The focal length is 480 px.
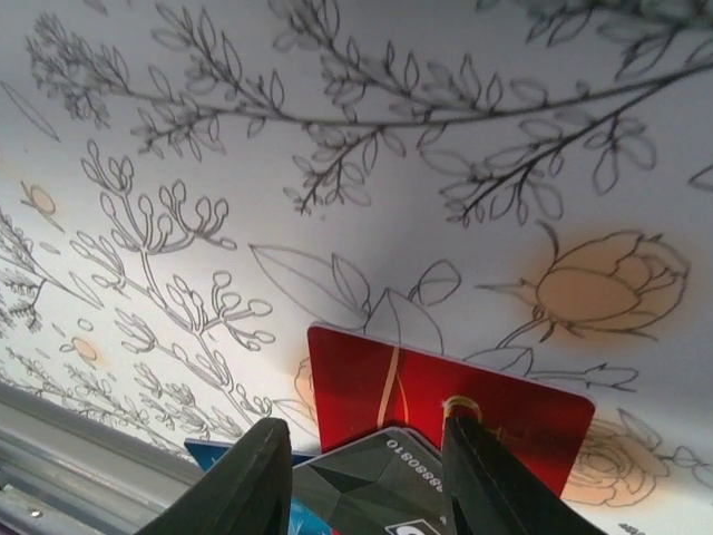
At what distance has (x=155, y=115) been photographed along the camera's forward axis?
81 mm

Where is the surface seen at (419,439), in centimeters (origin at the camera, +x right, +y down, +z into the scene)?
(1.3, 3.6, 10.1)

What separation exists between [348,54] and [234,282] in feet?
0.17

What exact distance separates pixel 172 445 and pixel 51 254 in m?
0.08

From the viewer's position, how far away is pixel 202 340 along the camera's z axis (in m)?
0.12

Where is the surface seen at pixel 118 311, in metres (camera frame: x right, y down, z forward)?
(-0.061, 0.011, 0.124)

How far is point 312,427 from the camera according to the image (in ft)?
0.39

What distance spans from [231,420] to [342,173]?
90 millimetres

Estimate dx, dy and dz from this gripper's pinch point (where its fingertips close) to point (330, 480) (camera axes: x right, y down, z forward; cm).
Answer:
(-1.0, 2.0, 2.7)

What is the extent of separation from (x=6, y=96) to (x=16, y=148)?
0.040 ft

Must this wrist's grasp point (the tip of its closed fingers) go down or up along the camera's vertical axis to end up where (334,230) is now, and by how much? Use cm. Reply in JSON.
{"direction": "up", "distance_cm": 4.1}

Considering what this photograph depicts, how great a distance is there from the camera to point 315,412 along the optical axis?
0.11m

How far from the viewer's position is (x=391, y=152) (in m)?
0.07

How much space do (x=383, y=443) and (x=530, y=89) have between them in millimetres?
79

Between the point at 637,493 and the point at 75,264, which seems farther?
the point at 75,264

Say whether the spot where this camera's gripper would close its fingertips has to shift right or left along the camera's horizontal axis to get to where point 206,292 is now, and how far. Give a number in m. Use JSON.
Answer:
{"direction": "left", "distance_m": 0.036}

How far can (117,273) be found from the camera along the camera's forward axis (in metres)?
0.11

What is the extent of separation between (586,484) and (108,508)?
0.23 meters

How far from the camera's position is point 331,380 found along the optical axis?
0.337 ft

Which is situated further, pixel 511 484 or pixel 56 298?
pixel 56 298

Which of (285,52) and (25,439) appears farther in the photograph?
(25,439)

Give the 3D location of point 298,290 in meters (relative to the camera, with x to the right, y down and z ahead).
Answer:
(-0.011, 0.004, 0.091)

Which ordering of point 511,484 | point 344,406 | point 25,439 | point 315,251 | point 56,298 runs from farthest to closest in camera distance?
point 25,439 → point 56,298 → point 344,406 → point 315,251 → point 511,484

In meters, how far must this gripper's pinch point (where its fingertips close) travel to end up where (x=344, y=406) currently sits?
0.01

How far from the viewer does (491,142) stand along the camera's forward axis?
2.40 inches

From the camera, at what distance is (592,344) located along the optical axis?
7.2cm

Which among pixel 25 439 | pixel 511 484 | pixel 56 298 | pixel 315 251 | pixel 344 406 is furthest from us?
pixel 25 439
